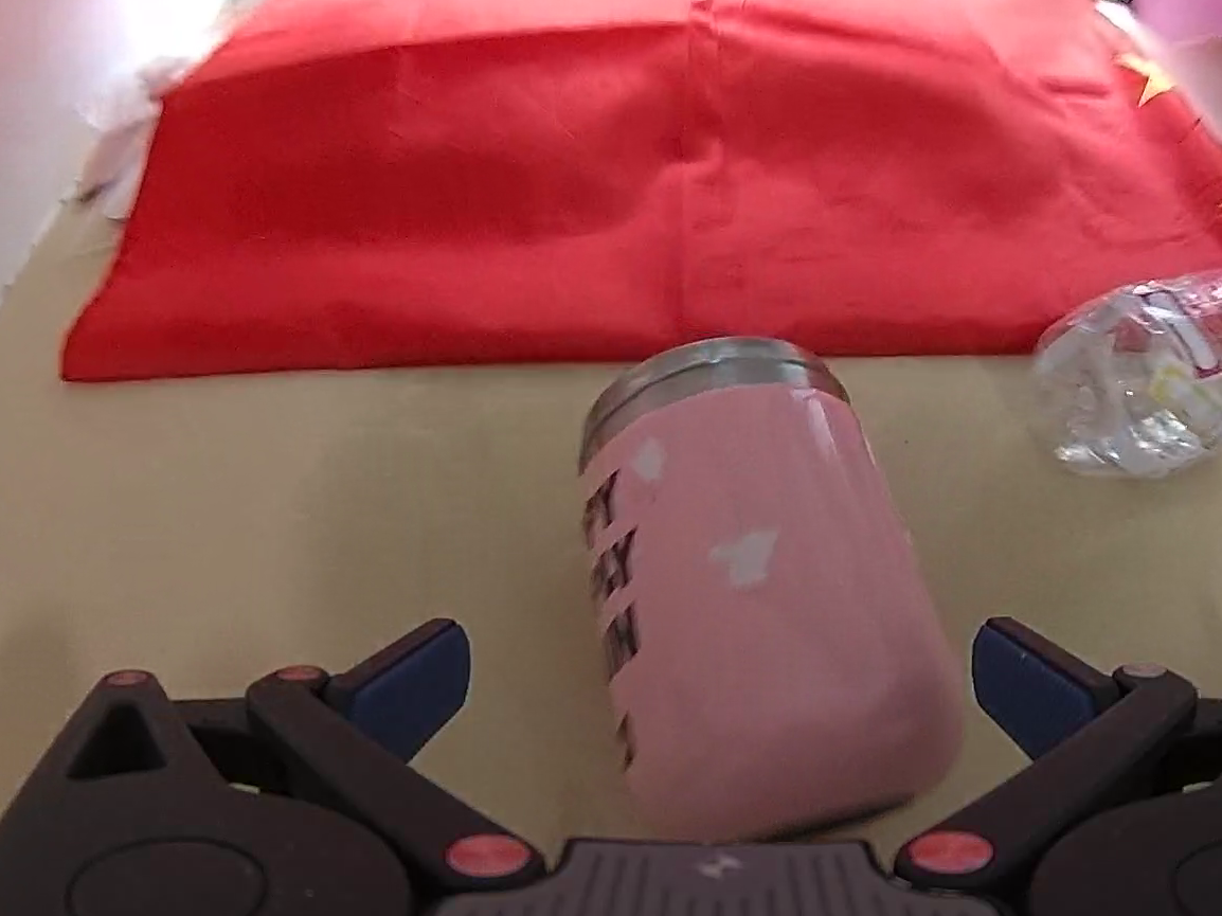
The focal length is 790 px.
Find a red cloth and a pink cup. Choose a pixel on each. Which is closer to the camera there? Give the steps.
Red cloth: at (576, 137), depth: about 34.4 cm
Pink cup: at (782, 667), depth: about 14.9 cm
Compare the depths: 14.9 < 34.4
Closer: pink cup
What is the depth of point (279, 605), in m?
0.23
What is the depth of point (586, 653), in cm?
22.7
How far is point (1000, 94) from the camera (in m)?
0.39
